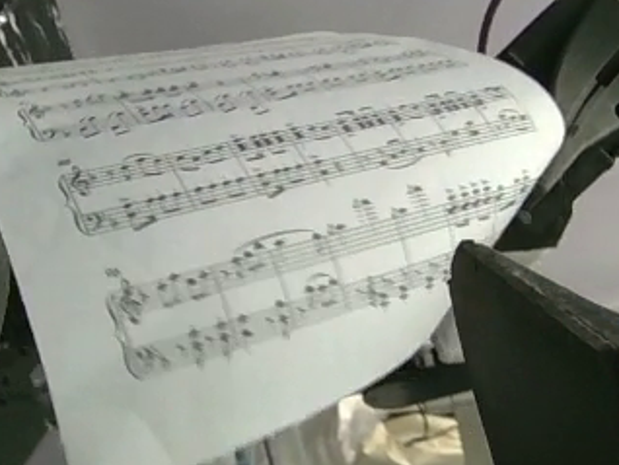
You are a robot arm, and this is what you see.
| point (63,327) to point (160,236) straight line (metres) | 0.04 |
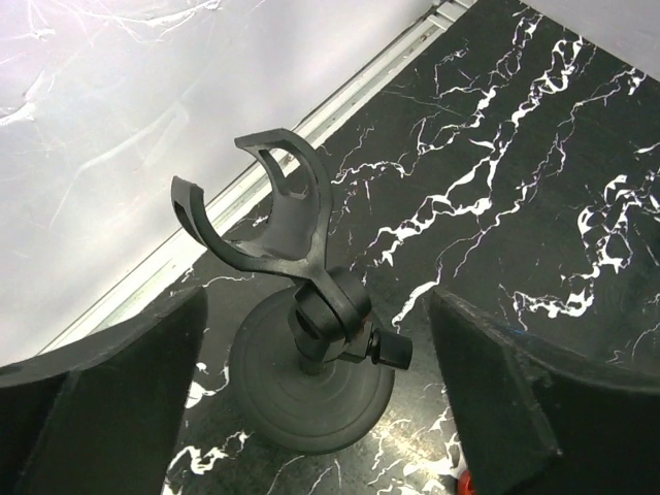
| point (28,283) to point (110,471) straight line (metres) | 0.24 |
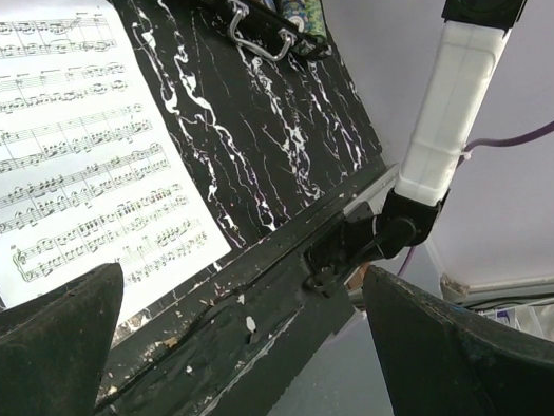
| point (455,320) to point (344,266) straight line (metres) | 0.49 |
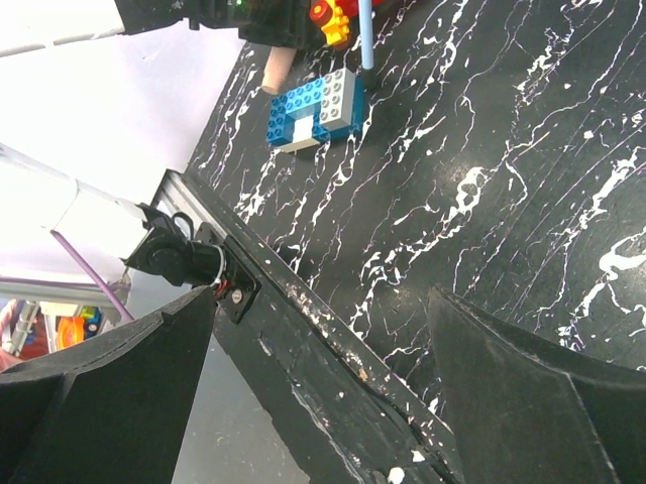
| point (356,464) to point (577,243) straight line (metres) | 0.28 |
